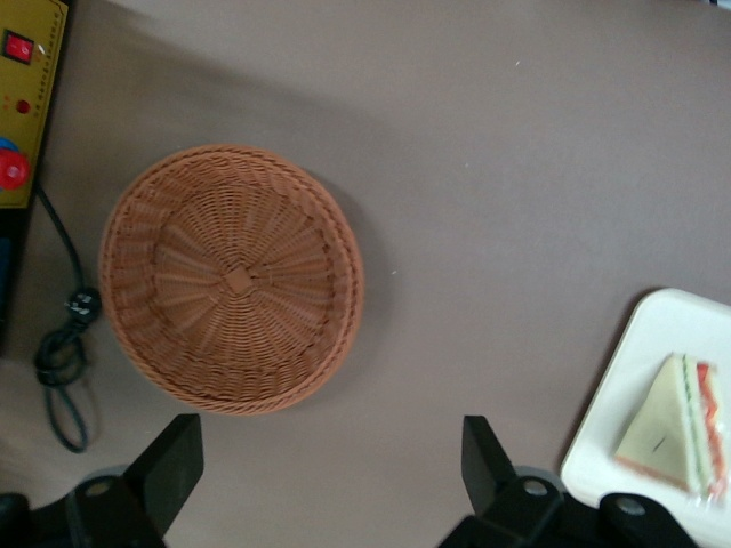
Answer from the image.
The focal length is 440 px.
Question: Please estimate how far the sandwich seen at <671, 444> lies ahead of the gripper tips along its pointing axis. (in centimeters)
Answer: 25.8 cm in the pointing direction.

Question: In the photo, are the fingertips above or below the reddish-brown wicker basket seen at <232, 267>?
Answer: The fingertips appear below the reddish-brown wicker basket seen at <232, 267> in the photo.

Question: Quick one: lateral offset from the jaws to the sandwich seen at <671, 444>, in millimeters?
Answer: Estimate: 320 mm right.

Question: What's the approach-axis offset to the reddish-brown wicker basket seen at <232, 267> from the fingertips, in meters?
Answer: 0.350 m.

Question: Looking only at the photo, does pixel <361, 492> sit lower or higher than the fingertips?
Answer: Pixel <361, 492> is lower in the photo.

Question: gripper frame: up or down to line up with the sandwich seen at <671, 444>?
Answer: For pointing at the sandwich seen at <671, 444>, the required vertical shift in the gripper's own frame is down.

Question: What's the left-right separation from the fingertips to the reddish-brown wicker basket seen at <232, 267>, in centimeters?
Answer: 14.2 cm left to line up with the reddish-brown wicker basket seen at <232, 267>.

